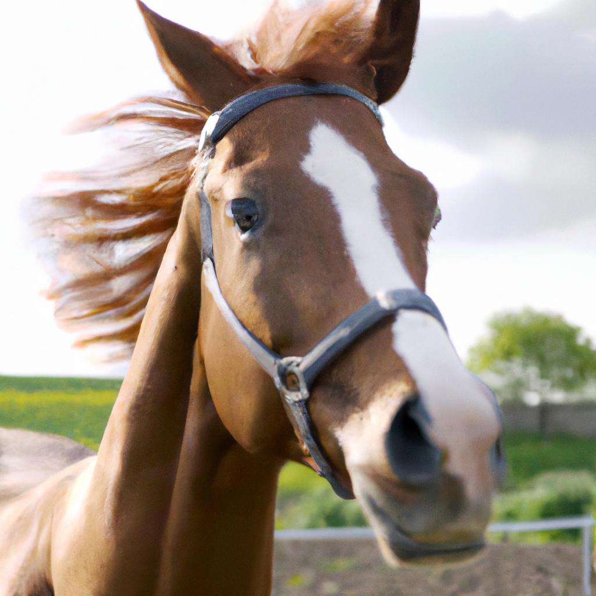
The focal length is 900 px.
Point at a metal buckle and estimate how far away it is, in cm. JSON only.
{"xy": [292, 380], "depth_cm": 99.0}
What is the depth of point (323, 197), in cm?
101.0
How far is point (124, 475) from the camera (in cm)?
116.1
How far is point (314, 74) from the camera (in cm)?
113.8
